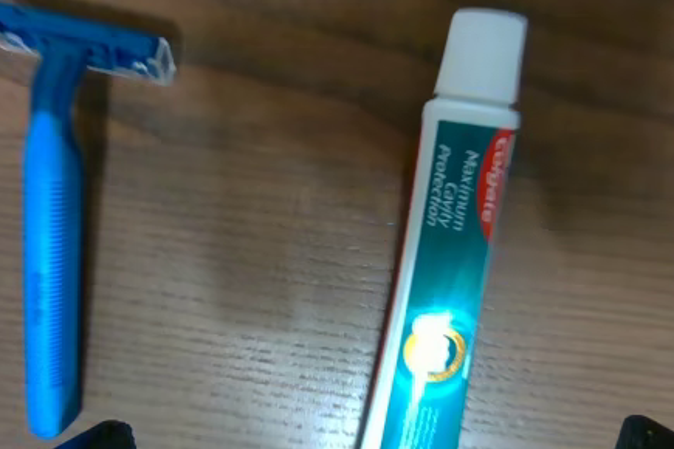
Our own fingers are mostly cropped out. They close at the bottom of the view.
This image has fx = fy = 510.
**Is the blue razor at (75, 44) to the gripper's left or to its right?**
left

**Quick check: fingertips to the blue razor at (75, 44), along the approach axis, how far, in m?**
0.055 meters

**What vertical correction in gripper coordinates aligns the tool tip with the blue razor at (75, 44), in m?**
0.068 meters up

